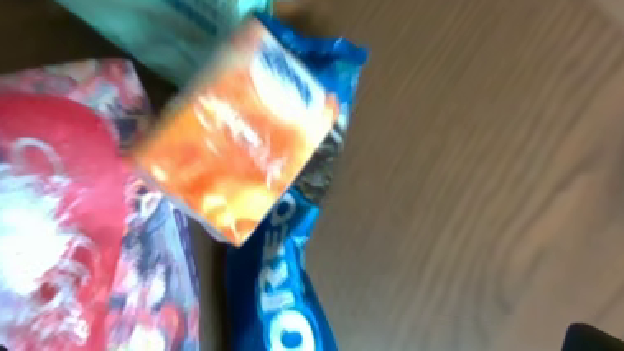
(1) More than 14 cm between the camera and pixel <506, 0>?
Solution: Yes
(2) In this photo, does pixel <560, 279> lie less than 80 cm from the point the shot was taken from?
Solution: Yes
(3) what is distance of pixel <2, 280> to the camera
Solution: Roughly 19.1 cm
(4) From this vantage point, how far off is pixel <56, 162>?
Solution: Roughly 19.7 cm
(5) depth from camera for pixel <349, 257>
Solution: Roughly 29.2 cm
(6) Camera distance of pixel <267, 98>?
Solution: Roughly 20.7 cm
